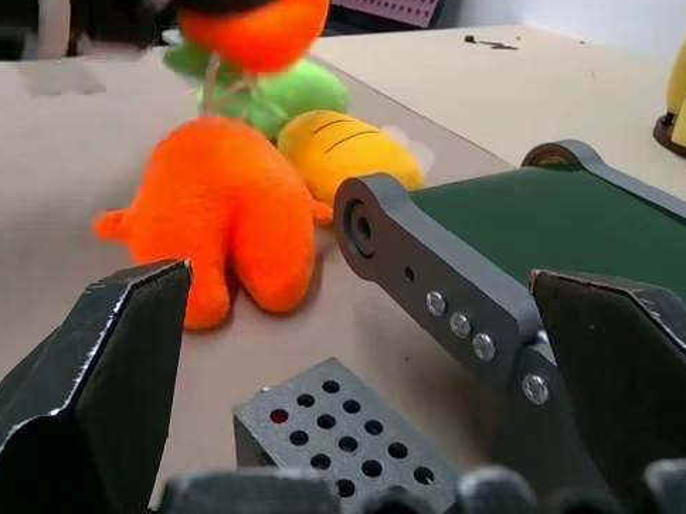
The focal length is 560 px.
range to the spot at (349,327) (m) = 0.25
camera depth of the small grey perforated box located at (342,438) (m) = 0.16
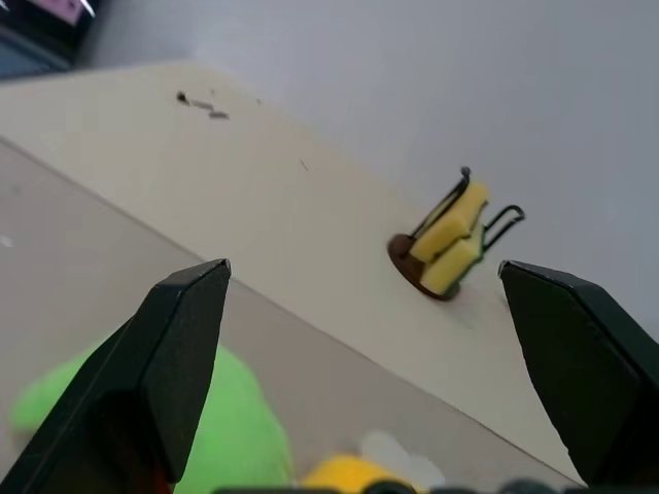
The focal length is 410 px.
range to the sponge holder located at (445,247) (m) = 0.44
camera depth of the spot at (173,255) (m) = 0.28
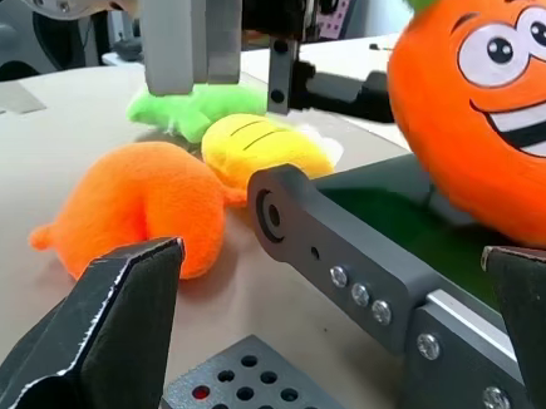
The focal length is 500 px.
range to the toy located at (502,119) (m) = 0.16
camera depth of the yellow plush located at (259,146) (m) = 0.31
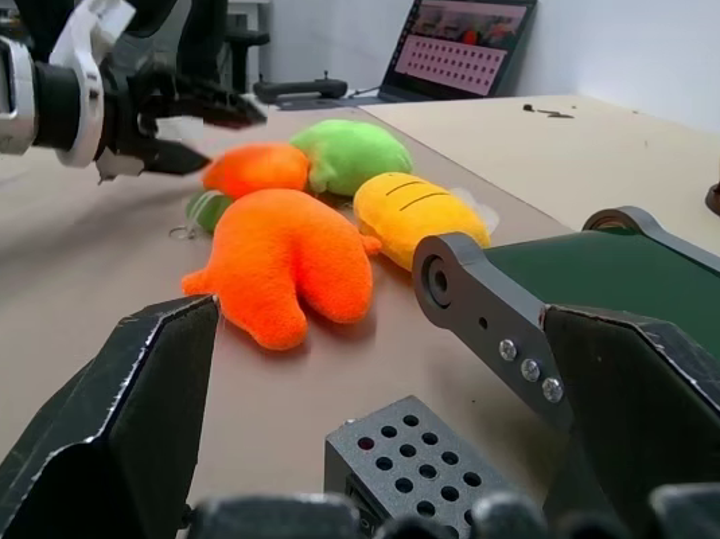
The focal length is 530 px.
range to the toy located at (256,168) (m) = 0.37
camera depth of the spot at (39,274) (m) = 0.31
